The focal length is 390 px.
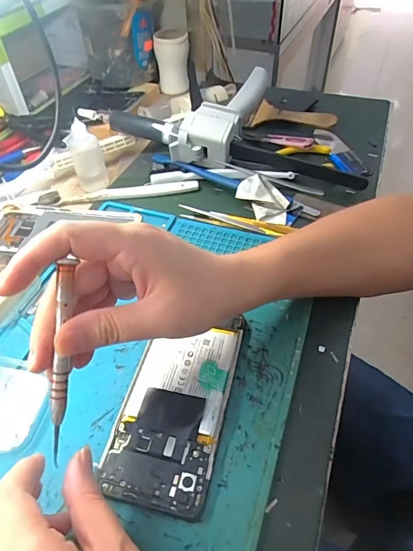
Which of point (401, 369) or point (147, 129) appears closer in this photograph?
point (147, 129)

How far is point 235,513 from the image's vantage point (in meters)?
0.238

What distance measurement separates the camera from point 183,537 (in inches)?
9.10

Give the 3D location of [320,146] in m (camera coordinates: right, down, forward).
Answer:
(0.142, -0.160, 0.488)

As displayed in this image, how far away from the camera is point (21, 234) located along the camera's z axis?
15.79 inches

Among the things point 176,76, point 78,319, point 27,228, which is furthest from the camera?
point 176,76

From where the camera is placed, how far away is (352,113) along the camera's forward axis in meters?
0.600

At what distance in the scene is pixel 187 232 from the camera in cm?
40.9

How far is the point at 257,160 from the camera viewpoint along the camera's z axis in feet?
1.532

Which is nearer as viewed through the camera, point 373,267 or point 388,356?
point 373,267

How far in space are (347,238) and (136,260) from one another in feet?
0.568

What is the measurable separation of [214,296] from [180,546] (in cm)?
14.7

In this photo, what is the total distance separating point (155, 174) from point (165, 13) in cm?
34.9

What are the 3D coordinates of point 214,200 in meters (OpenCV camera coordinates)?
(0.009, -0.087, 0.452)

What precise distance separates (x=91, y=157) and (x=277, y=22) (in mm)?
851

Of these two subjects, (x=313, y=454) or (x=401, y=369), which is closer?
(x=313, y=454)

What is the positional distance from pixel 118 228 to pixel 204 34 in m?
0.520

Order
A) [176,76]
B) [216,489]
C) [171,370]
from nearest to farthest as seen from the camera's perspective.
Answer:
[216,489], [171,370], [176,76]

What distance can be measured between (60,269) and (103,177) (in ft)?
0.961

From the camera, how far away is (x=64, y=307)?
21.1 cm

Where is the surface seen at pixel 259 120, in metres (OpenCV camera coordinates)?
(0.074, -0.213, 0.539)

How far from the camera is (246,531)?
0.231 m

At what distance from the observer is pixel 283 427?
0.888 ft
